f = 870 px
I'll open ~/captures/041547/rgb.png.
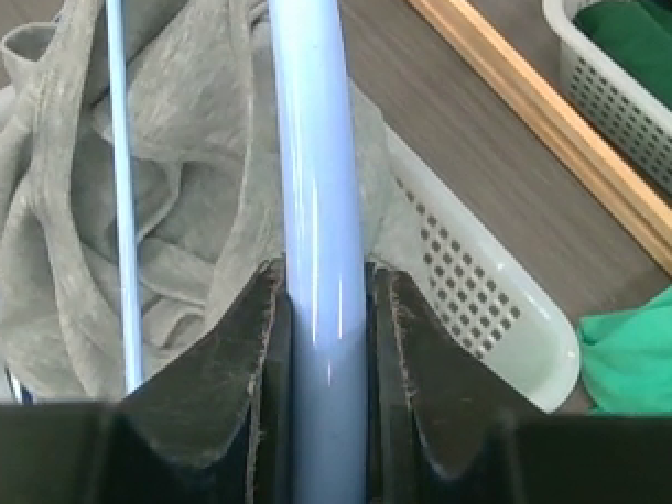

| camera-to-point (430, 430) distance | 7.6 cm. |
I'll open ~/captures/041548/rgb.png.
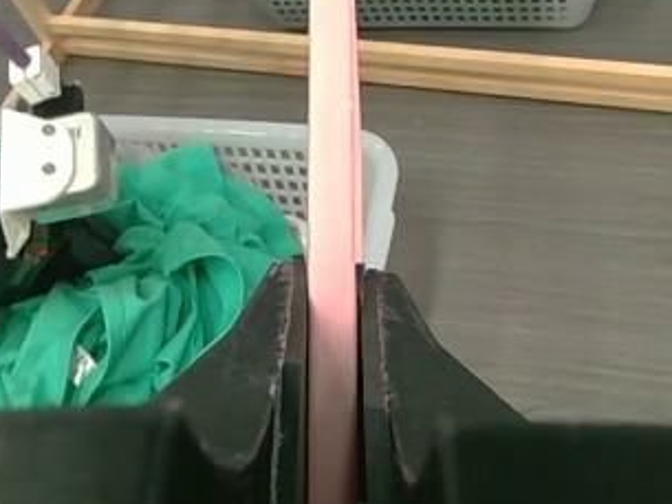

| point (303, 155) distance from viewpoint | 57.3 cm. |
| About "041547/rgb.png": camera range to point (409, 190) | 51.4 cm. |
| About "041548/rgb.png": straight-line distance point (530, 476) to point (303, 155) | 54.3 cm. |
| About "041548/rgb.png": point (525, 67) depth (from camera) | 64.7 cm. |
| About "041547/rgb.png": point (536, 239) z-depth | 62.1 cm. |
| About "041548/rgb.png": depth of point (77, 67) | 81.2 cm. |
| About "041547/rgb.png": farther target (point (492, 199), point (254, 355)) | Point (492, 199). |
